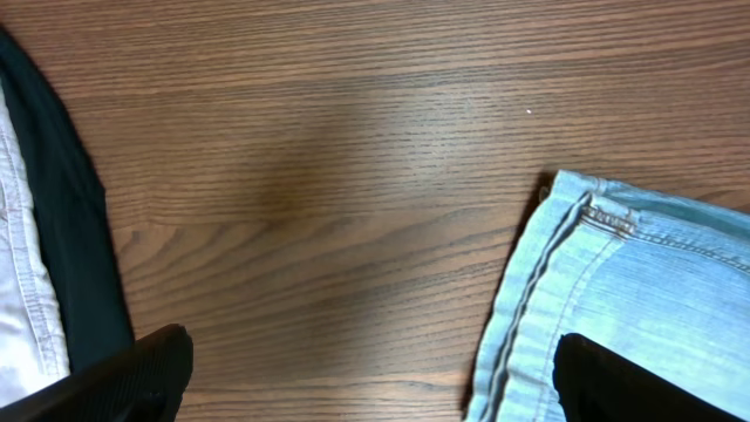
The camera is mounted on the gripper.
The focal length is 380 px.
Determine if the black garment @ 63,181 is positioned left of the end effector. Yep.
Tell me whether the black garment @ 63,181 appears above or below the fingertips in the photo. Above.
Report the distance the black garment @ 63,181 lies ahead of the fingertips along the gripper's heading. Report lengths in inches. 6.3 inches.
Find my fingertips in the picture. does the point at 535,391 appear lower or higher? Lower.
